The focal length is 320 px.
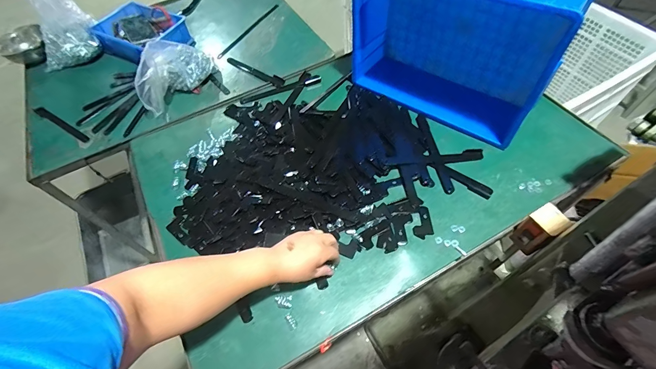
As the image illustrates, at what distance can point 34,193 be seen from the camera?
4.538ft

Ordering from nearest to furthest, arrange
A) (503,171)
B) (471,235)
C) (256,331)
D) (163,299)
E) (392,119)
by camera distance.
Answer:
(163,299) < (256,331) < (471,235) < (503,171) < (392,119)

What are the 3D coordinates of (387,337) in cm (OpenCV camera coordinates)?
(19.1, 49.7, 104.0)

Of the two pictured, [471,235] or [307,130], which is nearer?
[471,235]

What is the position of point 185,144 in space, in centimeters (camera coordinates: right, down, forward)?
(-32.6, -9.1, 73.4)

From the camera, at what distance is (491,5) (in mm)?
615

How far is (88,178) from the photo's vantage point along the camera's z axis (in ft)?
4.190

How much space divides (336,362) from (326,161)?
786mm

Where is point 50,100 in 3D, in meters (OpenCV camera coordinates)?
(-0.699, -0.211, 0.808)

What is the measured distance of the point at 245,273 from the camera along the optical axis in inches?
17.27

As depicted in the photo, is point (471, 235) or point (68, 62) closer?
point (471, 235)

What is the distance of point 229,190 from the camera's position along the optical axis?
65.4 centimetres

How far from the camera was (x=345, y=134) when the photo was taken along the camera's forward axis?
27.40 inches

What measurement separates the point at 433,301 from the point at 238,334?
774 mm

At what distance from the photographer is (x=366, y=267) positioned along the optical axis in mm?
573

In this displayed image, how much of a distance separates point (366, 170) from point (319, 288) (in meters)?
0.257

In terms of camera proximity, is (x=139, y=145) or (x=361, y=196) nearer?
(x=361, y=196)

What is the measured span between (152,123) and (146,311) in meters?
0.558

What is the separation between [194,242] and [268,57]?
0.554m

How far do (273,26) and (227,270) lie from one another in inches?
30.27

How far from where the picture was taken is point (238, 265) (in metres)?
0.444

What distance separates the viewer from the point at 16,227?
142.0 cm

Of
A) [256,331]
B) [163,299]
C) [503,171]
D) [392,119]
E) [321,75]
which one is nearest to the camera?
[163,299]
